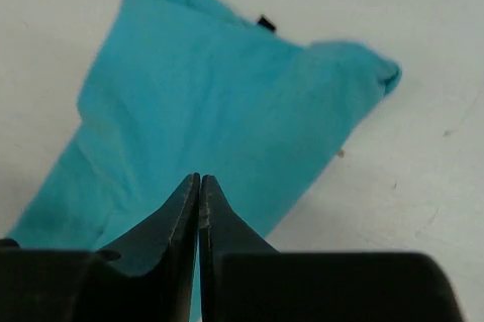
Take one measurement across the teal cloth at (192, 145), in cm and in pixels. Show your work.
Physical size ≈ 19.2 cm
Edge pixels: (81, 92), (298, 197)
Apparent size = √((298 − 81)² + (197 − 92)²) = 241 px
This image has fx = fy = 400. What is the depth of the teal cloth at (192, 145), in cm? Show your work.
Depth = focal length × physical size ÷ apparent size = 400 × 19.2 ÷ 241 = 31.9 cm
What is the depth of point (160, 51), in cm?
32.3
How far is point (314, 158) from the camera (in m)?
0.285
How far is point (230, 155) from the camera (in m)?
0.307
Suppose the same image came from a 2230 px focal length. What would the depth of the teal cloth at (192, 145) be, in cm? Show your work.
Depth = focal length × physical size ÷ apparent size = 2230 × 19.2 ÷ 241 = 177.7 cm
